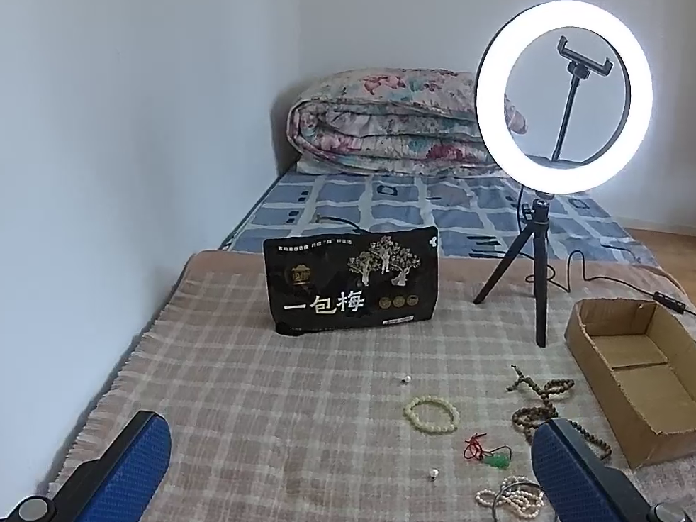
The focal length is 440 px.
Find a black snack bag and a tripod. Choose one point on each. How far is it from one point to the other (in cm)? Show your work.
Black snack bag: at (327, 279), depth: about 59.0 cm
Tripod: at (536, 228), depth: about 56.8 cm
Offset in the image plane: about 29.9 cm
Depth offset = 59.0 - 56.8 = 2.2 cm
Total distance = sqrt(offset in the image plane^2 + depth offset^2) = sqrt(29.9^2 + 2.2^2) = 30.0 cm
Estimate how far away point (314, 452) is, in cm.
43.8
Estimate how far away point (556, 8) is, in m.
0.367
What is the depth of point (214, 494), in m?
0.389
